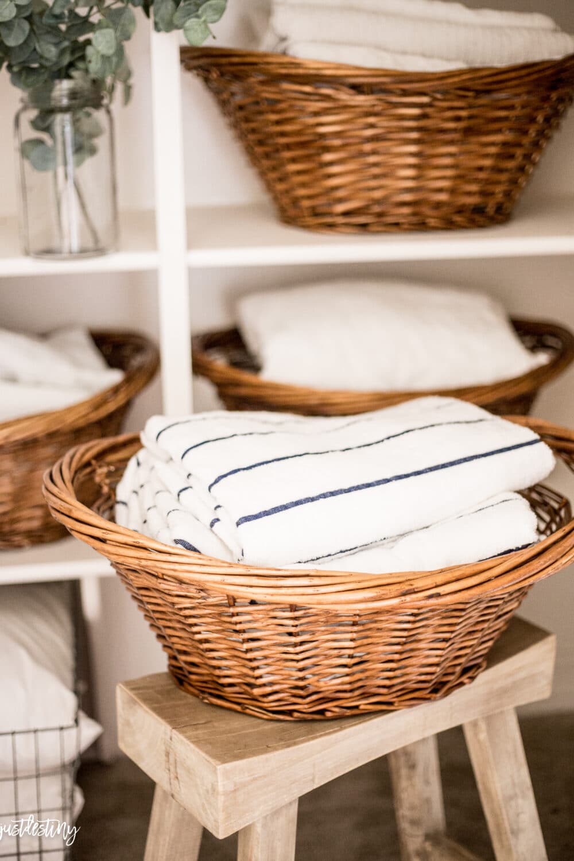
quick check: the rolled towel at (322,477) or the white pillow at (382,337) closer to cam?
The rolled towel is in front.
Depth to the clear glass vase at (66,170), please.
Its depth is about 1.72 m.
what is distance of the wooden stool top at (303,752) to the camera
1.35 m.
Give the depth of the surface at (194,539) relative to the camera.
1.35 m.
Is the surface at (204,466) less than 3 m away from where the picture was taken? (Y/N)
Y
